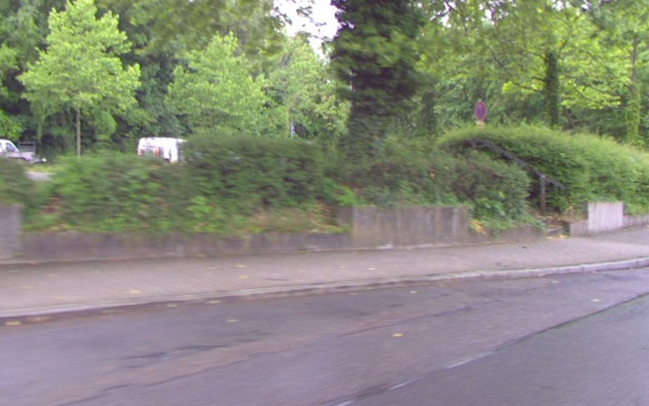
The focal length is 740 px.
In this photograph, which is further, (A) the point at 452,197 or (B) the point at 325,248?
(A) the point at 452,197

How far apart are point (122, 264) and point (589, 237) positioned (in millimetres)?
11293

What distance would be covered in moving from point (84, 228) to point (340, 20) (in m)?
6.27

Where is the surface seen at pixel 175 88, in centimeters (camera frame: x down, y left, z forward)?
(-846, 1143, 5569)

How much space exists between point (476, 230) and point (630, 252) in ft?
8.66

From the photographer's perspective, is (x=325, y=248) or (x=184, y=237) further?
(x=325, y=248)

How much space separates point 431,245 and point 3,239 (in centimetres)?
740

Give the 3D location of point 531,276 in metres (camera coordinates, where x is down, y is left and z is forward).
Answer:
(0.99, -2.85, 11.43)

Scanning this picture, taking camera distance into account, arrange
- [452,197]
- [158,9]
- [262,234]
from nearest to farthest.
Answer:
[262,234], [452,197], [158,9]

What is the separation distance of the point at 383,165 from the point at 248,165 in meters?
2.87

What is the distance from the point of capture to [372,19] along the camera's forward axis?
13.1 meters

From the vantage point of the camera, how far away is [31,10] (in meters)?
52.7

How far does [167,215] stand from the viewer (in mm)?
10422

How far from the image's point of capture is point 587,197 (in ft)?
62.4

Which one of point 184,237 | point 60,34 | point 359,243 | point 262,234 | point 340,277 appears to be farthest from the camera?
point 60,34

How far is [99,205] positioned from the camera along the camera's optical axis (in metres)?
9.96

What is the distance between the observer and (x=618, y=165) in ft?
67.4

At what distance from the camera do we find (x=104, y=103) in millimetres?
49896

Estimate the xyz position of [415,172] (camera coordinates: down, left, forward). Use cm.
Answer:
(-53, -156, 1376)

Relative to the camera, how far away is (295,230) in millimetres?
11644

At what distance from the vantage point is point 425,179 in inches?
547

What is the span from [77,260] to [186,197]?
2.21 metres

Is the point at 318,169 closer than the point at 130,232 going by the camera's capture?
No
